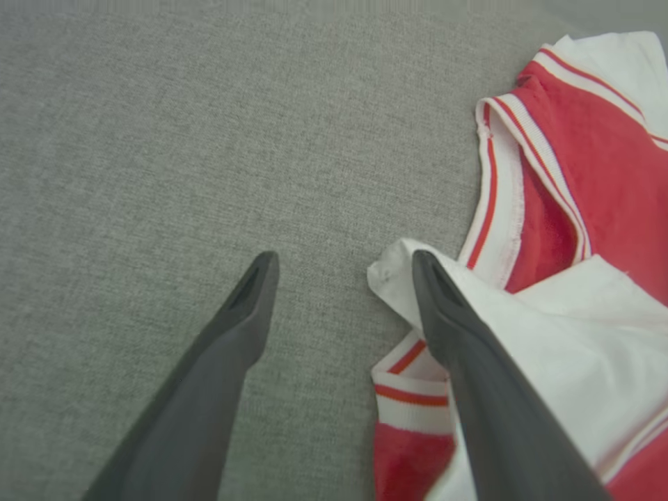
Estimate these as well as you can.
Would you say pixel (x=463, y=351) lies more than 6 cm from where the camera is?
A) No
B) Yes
B
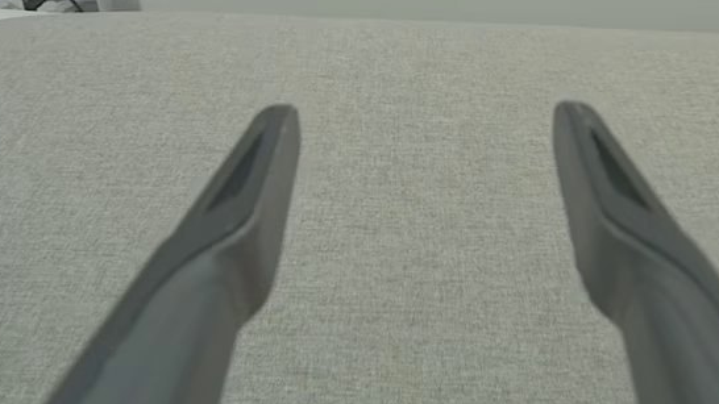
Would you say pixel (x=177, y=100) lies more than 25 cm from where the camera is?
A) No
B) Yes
B
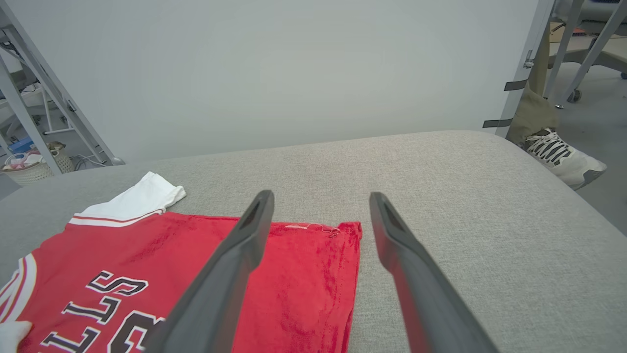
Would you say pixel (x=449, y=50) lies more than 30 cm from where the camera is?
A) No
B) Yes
B
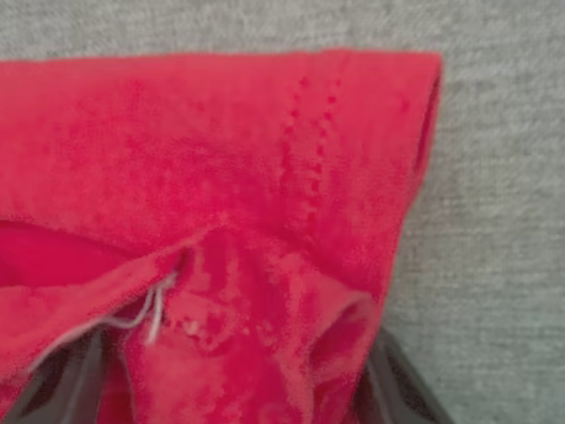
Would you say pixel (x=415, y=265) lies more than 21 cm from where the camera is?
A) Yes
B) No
B
